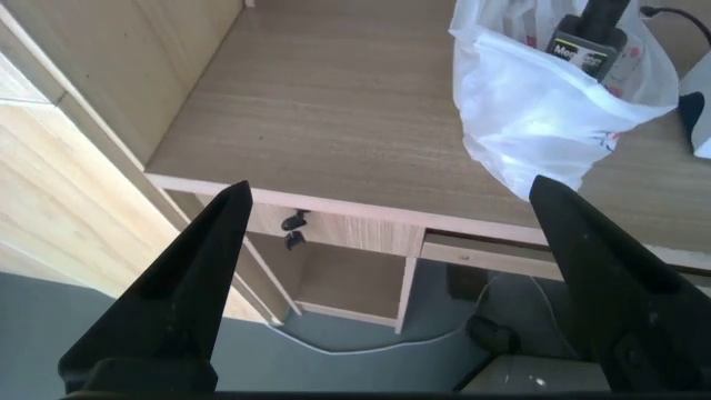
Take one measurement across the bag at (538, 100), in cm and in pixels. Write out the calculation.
Physical span: about 21.2 cm
Edges: (454, 100), (677, 100)
Span in the image = 677 - 454 = 223 px
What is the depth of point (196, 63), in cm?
47.4
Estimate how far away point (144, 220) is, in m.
0.49
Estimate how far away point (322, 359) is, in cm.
95.9
